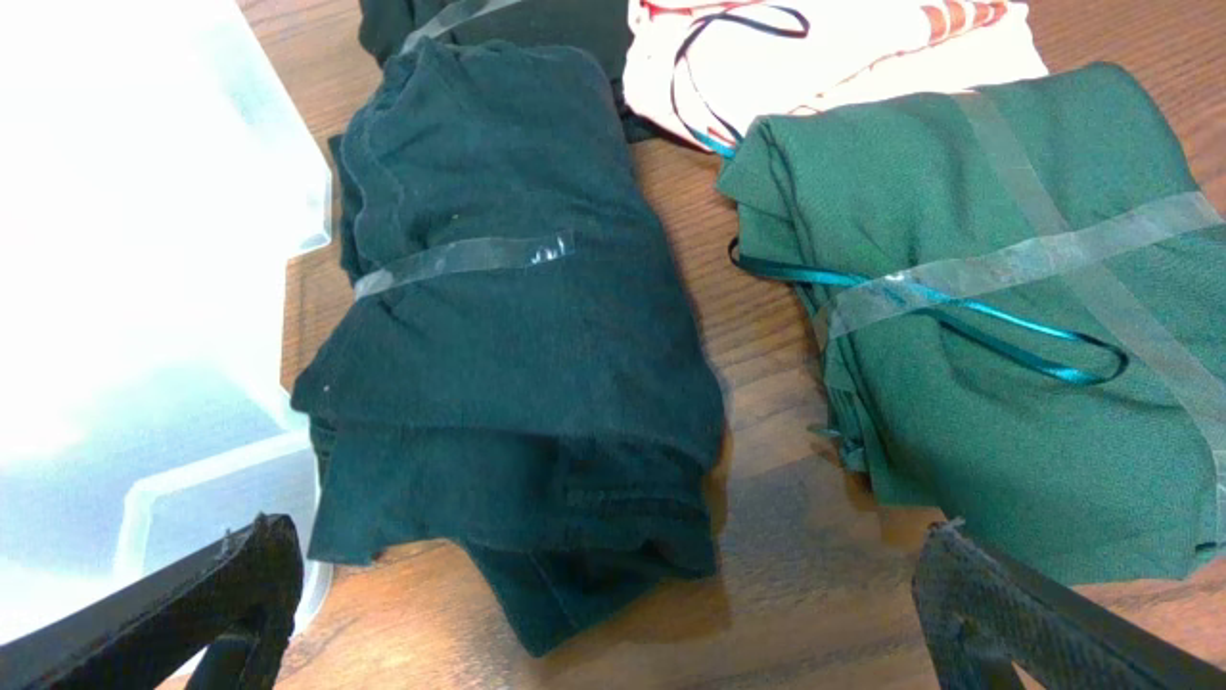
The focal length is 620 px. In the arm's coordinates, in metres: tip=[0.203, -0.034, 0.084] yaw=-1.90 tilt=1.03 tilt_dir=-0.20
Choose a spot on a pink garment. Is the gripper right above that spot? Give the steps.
Pink garment: at (866, 50)
Going straight down, the gripper lands at: (676, 653)
Error right in the image ≈ 0.091 m
Error up in the image ≈ 0.207 m
Image right, in the arm's axes = (cos(yaw), sin(yaw)) = (cos(-1.90), sin(-1.90)) = (-0.323, -0.946)
Image up, in the arm's axes = (-sin(yaw), cos(yaw)) = (0.946, -0.323)
Move = error right × image right + error up × image up = 0.091 × (-0.323, -0.946) + 0.207 × (0.946, -0.323) = (0.166, -0.153) m
Target = tip + move = (0.203, -0.034) + (0.166, -0.153) = (0.369, -0.187) m
Length of the move = √(0.166² + (-0.153)²) = 0.226 m
Lined up (within 0.02 m)? 0.226 ≥ 0.02, so no
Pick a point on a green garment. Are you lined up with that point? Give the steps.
Green garment: at (1069, 466)
Going straight down, the gripper lands at: (676, 653)
Error right in the image ≈ 0.103 m
Error up in the image ≈ 0.036 m
Image right, in the arm's axes = (cos(yaw), sin(yaw)) = (cos(-1.90), sin(-1.90)) = (-0.323, -0.946)
Image up, in the arm's axes = (-sin(yaw), cos(yaw)) = (0.946, -0.323)
Move = error right × image right + error up × image up = 0.103 × (-0.323, -0.946) + 0.036 × (0.946, -0.323) = (0.001, -0.109) m
Target = tip + move = (0.203, -0.034) + (0.001, -0.109) = (0.204, -0.143) m
Length of the move = √(0.001² + (-0.109)²) = 0.109 m
Lined up (within 0.02 m)? 0.109 ≥ 0.02, so no
